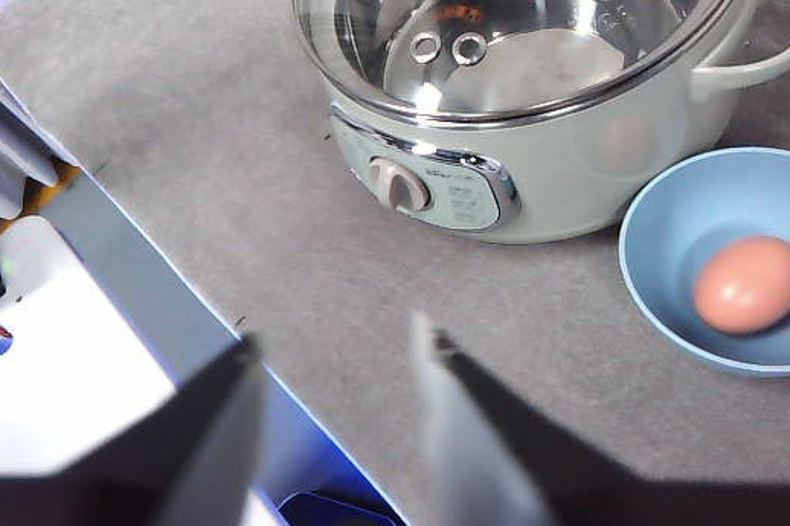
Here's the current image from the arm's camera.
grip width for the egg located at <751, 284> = 5.6 cm
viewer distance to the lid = 47.6 cm
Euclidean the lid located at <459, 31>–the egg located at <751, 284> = 24.3 cm
